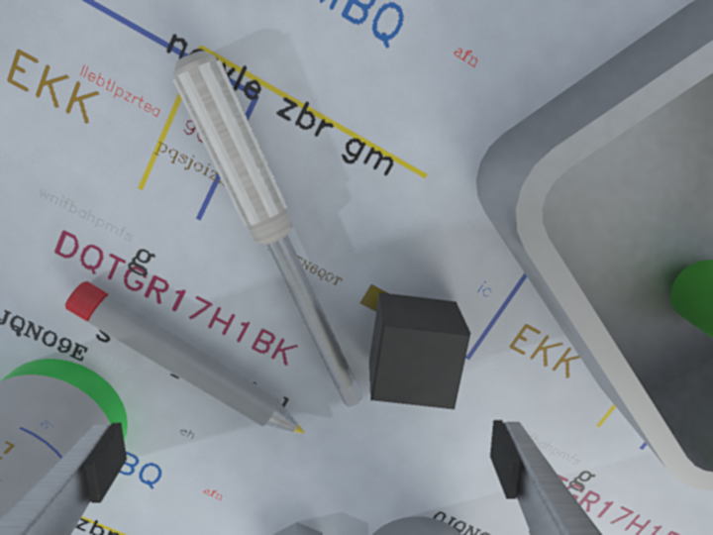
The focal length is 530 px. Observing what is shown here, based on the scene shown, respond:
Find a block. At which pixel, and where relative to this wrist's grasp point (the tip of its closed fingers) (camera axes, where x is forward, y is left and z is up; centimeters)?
(417, 351), offset (7.2, -3.5, 1.0)

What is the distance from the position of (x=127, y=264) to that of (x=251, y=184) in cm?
7.2

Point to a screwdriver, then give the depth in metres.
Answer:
(256, 197), 0.203 metres

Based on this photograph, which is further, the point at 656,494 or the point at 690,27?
the point at 656,494

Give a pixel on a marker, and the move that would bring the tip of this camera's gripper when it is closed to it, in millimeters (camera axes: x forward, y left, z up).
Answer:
(178, 357), offset (97, 65, 4)

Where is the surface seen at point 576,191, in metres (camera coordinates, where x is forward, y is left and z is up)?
(0.216, -0.090, 0.031)

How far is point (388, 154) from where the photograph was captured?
215 millimetres

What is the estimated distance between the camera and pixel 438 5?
19.8cm

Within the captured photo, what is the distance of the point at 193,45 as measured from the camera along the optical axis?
202mm

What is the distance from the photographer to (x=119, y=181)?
219mm

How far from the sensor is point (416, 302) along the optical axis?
226 mm

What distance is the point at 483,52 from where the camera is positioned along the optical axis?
0.665 ft

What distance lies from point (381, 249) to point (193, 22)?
114 mm

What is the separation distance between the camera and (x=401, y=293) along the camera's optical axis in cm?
23.4

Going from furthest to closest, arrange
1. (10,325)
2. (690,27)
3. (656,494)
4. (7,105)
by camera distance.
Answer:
(656,494) → (10,325) → (7,105) → (690,27)

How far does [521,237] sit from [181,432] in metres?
0.185

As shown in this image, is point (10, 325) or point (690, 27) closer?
point (690, 27)

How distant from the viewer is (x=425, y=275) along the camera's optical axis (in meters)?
0.231

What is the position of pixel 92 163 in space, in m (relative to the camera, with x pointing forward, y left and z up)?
(0.216, 0.107, 0.042)

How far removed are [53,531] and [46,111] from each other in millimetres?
167
